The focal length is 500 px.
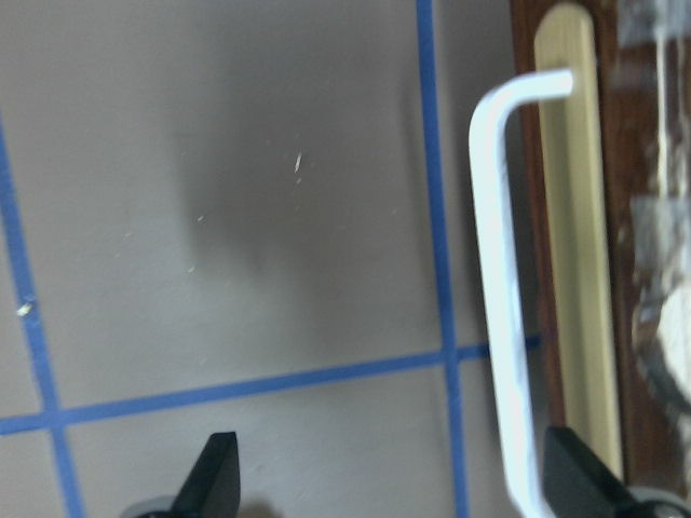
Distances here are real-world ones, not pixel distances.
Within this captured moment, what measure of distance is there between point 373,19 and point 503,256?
19.1 cm

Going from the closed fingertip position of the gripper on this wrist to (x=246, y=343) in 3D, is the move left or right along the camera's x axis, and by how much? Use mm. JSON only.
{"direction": "left", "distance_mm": 74}

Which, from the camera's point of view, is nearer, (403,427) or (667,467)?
(667,467)

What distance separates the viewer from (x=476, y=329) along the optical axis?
332 mm

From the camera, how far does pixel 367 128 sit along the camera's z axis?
300 mm

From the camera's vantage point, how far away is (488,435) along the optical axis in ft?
1.133

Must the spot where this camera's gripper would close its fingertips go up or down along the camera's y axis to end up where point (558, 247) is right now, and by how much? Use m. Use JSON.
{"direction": "up", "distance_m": 0.063}

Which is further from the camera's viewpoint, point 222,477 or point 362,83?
point 362,83

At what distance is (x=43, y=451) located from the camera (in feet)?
0.950

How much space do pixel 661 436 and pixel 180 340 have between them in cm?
24.1

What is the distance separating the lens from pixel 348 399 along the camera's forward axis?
12.65 inches

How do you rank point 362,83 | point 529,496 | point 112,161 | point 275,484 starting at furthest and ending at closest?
point 275,484 > point 362,83 > point 112,161 > point 529,496

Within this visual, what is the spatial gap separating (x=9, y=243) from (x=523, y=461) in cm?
27.6

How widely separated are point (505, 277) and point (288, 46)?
0.194 meters

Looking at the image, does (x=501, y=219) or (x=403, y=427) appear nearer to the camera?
(x=501, y=219)

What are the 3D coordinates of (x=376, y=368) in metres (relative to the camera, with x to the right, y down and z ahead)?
(0.018, 0.069, 0.322)

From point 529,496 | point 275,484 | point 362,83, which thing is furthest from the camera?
point 275,484

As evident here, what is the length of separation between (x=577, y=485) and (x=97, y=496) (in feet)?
0.937

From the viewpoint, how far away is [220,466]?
0.412ft

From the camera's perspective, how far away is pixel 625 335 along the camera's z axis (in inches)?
6.59

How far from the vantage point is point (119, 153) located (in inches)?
10.83

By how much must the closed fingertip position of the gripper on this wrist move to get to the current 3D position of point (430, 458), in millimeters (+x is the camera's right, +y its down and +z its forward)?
(43, 76, 179)

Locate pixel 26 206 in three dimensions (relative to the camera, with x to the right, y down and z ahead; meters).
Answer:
(-0.174, -0.029, 0.270)

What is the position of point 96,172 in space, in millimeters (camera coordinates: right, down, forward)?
(-138, -49, 274)

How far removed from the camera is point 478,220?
16.8 centimetres

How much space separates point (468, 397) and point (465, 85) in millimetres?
203

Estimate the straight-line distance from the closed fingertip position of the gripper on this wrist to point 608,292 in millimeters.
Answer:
89
